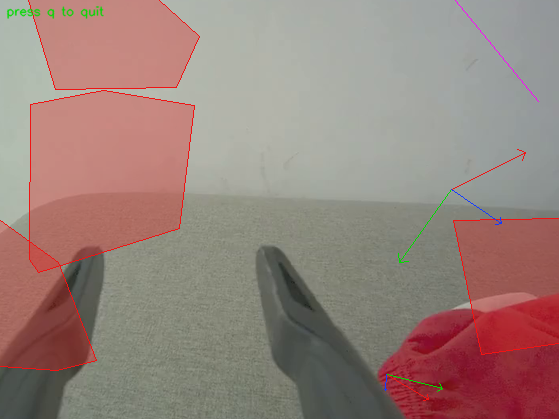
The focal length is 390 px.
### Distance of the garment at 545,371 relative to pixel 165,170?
approx. 0.519 m

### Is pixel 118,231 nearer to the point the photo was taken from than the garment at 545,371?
no

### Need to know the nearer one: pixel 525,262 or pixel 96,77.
pixel 525,262

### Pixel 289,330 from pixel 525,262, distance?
approx. 0.318 m

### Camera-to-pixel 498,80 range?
approx. 0.523 m

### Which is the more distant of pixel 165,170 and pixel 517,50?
pixel 165,170

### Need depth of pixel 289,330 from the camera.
approx. 0.083 m

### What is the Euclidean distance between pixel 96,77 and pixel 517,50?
approx. 0.529 m

